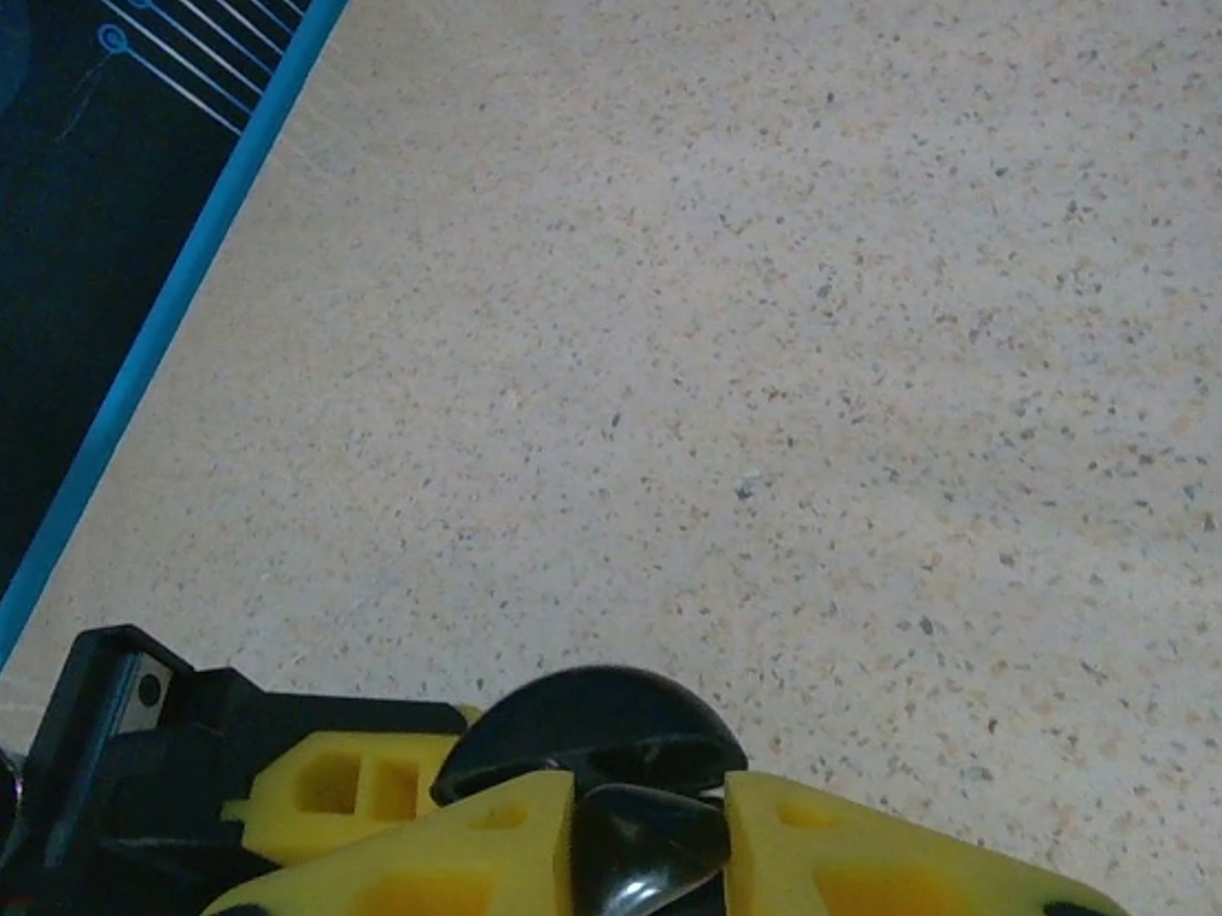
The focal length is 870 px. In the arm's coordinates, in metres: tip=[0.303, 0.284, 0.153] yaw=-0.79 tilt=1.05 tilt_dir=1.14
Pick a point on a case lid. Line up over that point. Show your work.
Case lid: pixel (591, 729)
Going straight down, the gripper lands at: (650, 815)
Offset right in the image ≈ -0.018 m
Offset up in the image ≈ 0.014 m
Image right, in the arm's axes = (cos(yaw), sin(yaw)) = (cos(-0.79), sin(-0.79)) = (0.704, -0.710)
Image up, in the arm's axes = (-sin(yaw), cos(yaw)) = (0.710, 0.704)
Move = offset right * image right + offset up * image up = -0.018 * (0.704, -0.710) + 0.014 * (0.710, 0.704) = (-0.003, 0.023) m
Target = tip + move = (0.303, 0.284) + (-0.003, 0.023) = (0.300, 0.307) m
Length of the move = sqrt((-0.003)^2 + 0.023^2) = 0.023 m
Lined up already (within 0.02 m)? 0.023 >= 0.02, so no
